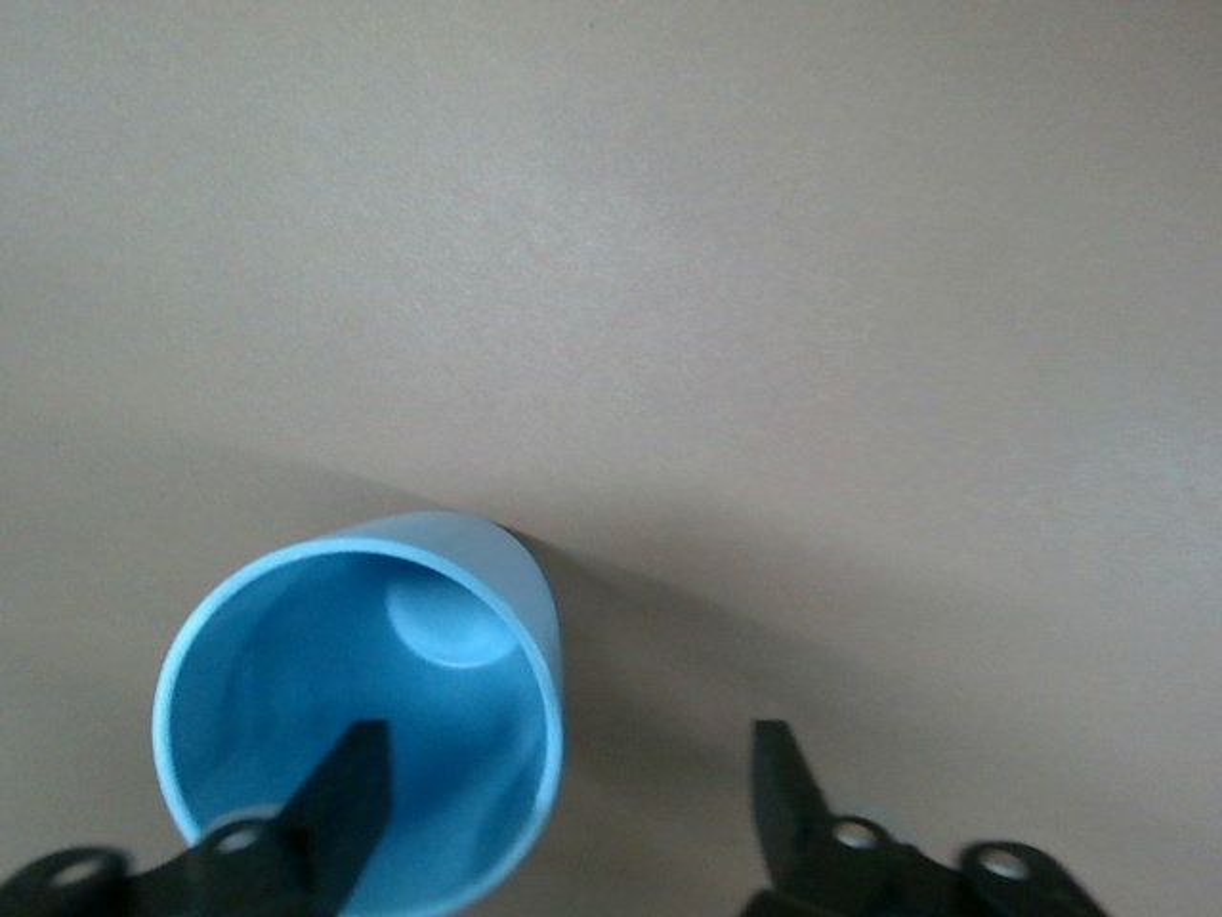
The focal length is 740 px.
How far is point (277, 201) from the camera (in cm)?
22.5
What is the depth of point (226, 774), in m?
0.164
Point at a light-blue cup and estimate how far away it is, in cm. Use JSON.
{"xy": [413, 619], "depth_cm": 23.6}
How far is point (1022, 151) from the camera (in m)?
0.228
